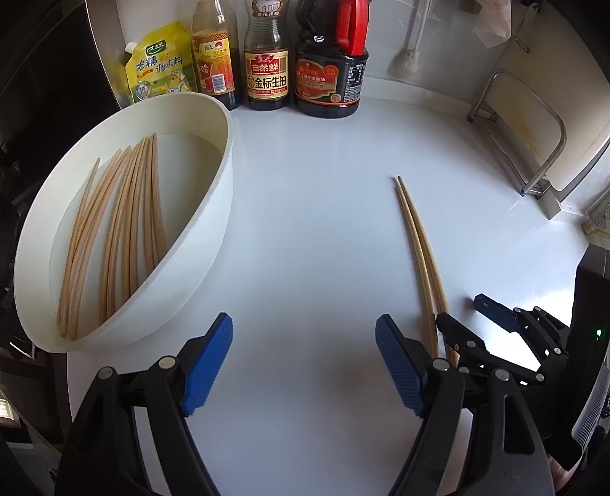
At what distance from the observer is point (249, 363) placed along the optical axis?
15.8cm

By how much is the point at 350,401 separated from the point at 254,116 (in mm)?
361

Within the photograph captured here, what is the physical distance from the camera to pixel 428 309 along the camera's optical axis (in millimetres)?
181

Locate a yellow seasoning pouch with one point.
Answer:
[160, 73]

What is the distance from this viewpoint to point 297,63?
0.766ft

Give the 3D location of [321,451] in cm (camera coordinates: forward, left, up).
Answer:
(12.9, -1.3, -14.7)

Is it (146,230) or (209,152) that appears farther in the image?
(209,152)

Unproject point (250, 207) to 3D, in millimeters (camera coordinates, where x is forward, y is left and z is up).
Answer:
(218, 52, 47)

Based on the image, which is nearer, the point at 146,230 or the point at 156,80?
the point at 146,230

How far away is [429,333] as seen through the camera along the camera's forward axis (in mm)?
173

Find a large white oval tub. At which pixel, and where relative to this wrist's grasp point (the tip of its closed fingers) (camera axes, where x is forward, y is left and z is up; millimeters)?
[225,183], offset (12, 52, 82)

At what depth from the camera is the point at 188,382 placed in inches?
2.56

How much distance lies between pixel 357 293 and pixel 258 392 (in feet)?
0.36

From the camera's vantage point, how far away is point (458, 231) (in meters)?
0.22

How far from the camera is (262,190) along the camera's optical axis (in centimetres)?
22.8

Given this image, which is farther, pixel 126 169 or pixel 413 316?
pixel 126 169

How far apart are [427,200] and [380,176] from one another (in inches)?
2.42

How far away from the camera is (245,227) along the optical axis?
208 mm

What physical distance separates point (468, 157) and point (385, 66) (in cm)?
21.2
